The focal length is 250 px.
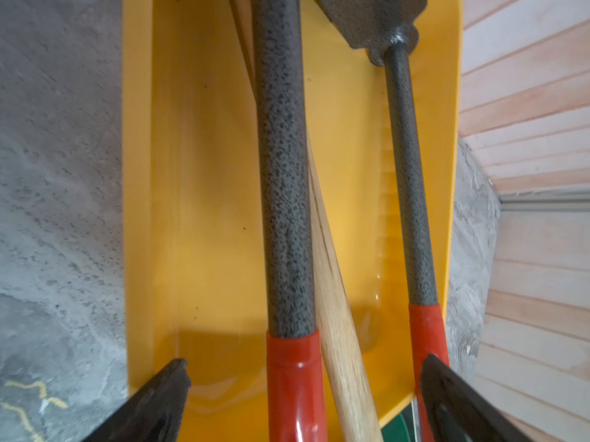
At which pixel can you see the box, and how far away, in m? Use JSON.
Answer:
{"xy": [205, 229], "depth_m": 0.161}

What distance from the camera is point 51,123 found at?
12.4 cm

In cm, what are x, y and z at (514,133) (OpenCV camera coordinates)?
(36.8, -13.6, 40.5)

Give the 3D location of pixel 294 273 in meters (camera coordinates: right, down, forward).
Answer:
(0.000, 0.021, 0.104)

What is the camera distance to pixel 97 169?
134 mm

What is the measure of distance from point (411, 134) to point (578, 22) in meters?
0.224

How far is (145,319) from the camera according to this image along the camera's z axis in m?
0.083

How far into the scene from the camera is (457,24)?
0.207 meters

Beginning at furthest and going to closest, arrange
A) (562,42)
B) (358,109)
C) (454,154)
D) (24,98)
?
(562,42) > (358,109) > (454,154) > (24,98)

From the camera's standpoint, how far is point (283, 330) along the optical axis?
0.103 m

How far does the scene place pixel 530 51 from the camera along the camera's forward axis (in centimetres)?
28.2

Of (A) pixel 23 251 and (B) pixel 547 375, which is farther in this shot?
(B) pixel 547 375

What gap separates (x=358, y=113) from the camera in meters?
0.243

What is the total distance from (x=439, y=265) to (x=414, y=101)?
145mm

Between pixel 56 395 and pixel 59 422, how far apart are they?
0.014m

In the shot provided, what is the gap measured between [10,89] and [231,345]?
170mm

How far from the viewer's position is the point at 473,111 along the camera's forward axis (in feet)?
1.262
